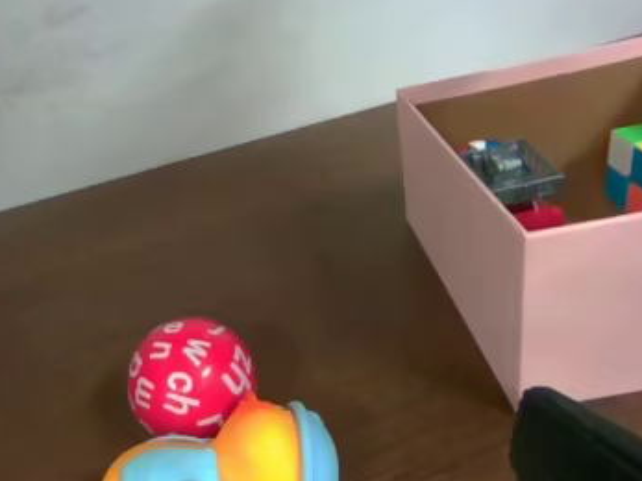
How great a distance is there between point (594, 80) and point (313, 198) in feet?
0.720

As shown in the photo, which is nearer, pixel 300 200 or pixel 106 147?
pixel 300 200

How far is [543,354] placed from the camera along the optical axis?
0.278 meters

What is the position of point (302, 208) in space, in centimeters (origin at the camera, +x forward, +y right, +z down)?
(50.3, -1.7, -2.7)

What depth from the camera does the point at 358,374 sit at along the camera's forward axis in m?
0.341

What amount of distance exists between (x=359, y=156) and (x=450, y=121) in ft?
0.560

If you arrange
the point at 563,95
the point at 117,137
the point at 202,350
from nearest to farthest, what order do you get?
the point at 202,350 < the point at 563,95 < the point at 117,137

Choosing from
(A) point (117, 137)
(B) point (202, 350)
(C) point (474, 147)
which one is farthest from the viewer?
(A) point (117, 137)

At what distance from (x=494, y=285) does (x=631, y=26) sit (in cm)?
56.9

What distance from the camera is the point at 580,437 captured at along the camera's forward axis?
0.086m

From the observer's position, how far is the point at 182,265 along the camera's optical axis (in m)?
0.456

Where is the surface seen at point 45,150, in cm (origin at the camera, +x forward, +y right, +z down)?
(57.7, -28.1, -9.1)

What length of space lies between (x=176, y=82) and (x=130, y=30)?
68 millimetres

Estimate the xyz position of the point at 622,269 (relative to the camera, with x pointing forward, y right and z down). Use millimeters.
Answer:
(253, 116, 11)

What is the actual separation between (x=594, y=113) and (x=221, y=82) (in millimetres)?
342

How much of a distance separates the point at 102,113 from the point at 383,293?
0.353 meters

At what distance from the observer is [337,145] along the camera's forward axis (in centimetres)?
59.3

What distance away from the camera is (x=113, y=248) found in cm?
49.2

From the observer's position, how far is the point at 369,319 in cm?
37.8

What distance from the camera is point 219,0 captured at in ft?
1.838

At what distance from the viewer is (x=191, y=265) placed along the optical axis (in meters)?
0.454

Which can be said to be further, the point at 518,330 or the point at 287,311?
the point at 287,311
